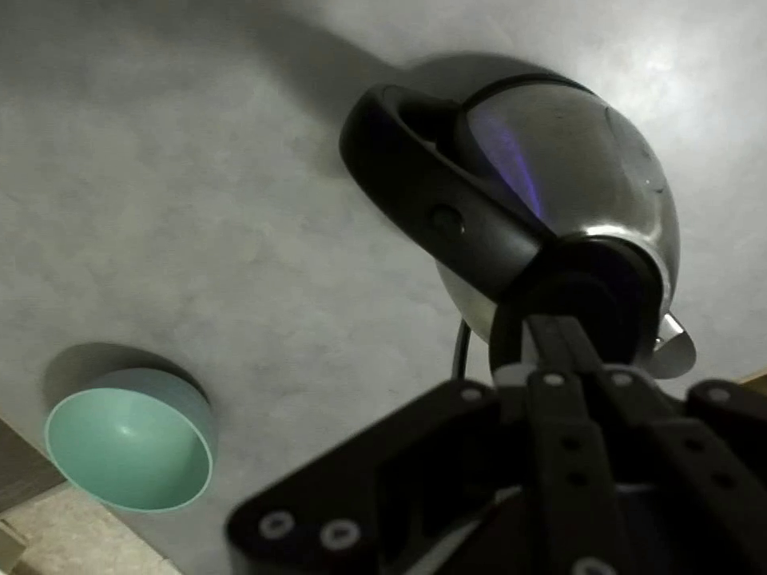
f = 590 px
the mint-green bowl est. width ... 5.9 inches
